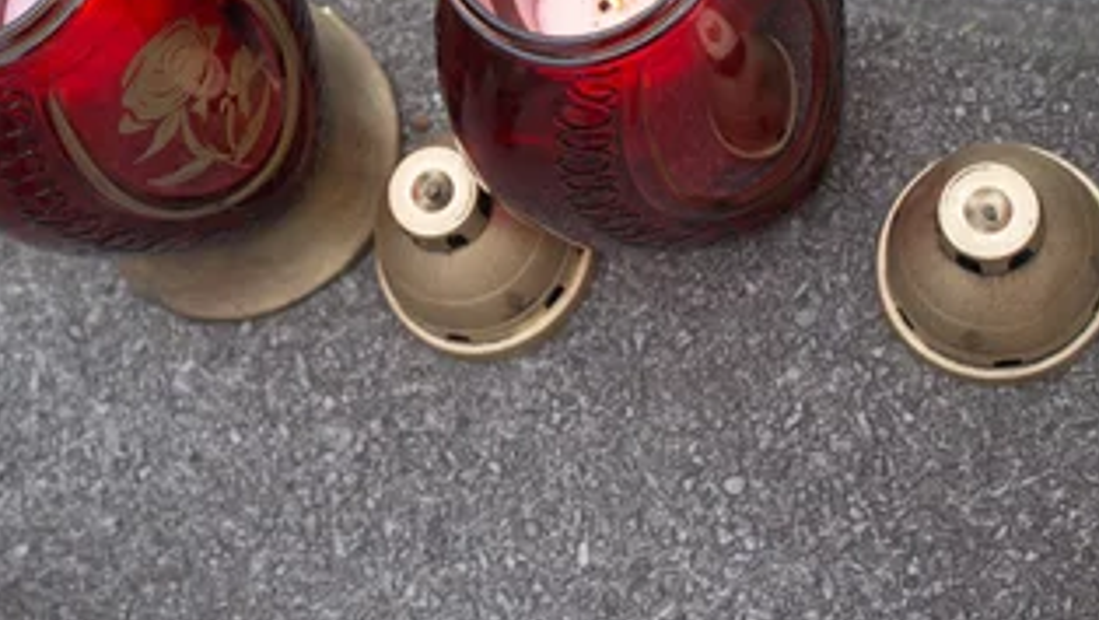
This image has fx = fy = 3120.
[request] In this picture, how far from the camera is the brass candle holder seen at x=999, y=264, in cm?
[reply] 96.0 cm
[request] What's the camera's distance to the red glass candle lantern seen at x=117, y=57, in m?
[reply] 0.908 m
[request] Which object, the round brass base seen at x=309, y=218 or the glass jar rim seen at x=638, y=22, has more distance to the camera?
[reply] The round brass base
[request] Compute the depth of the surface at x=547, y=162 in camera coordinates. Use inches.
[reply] 35.6 in
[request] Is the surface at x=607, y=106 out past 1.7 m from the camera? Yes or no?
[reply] No
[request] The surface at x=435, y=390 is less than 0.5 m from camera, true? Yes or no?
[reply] No
